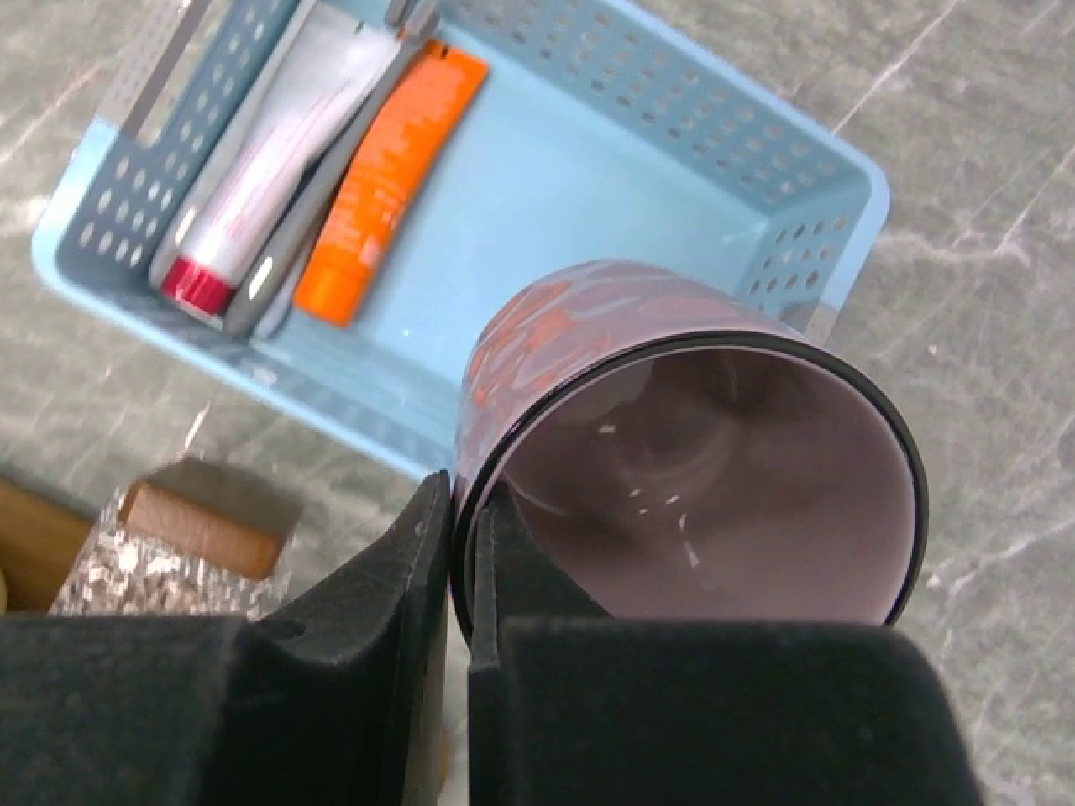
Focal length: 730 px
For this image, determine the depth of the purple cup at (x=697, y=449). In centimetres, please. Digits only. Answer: 19.4
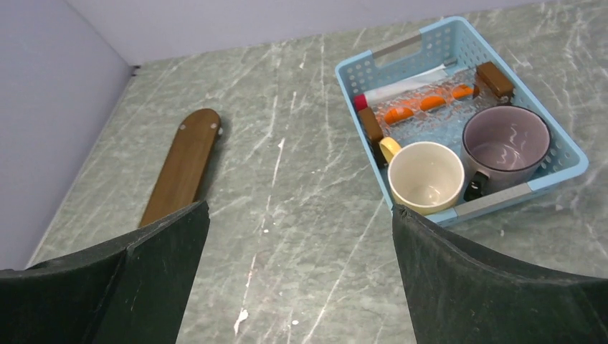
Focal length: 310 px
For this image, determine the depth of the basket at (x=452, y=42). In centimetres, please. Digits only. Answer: 50.3
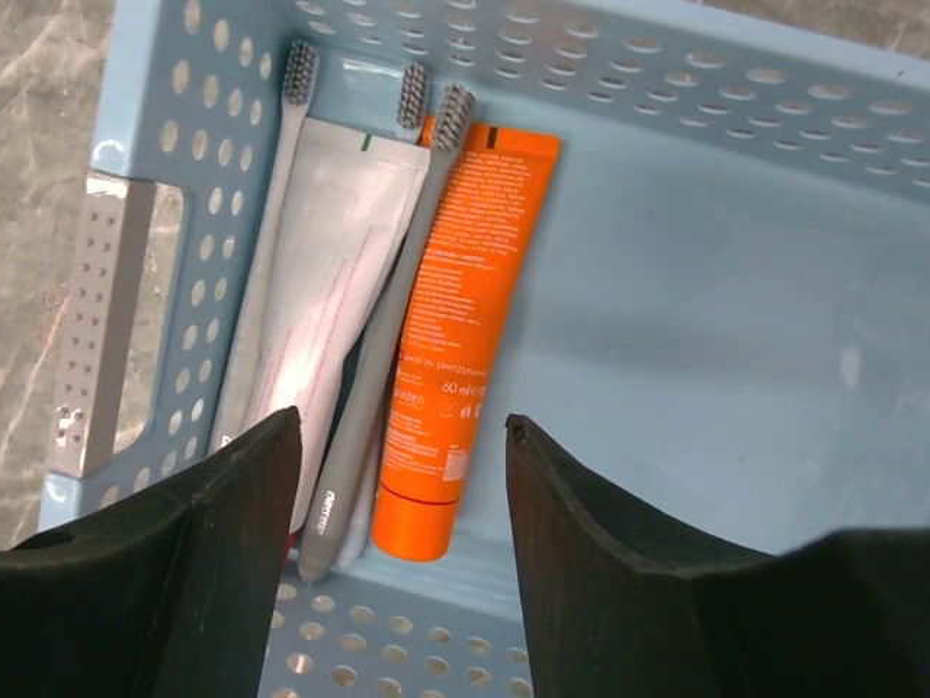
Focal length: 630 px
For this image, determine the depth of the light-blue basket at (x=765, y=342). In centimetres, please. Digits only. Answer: 22.4
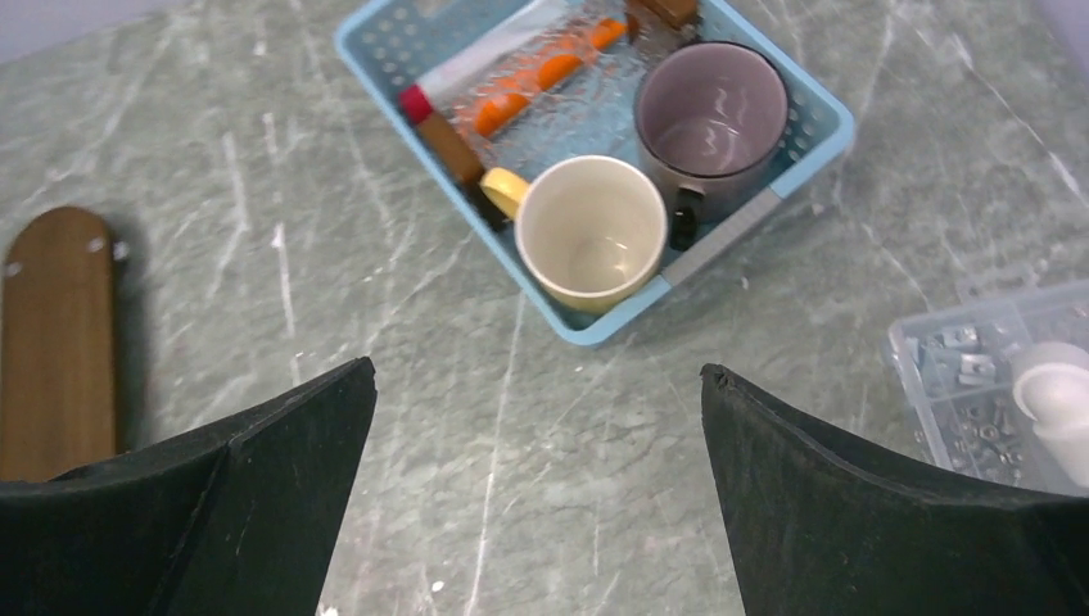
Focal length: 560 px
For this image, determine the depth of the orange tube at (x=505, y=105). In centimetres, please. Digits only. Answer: 37.9
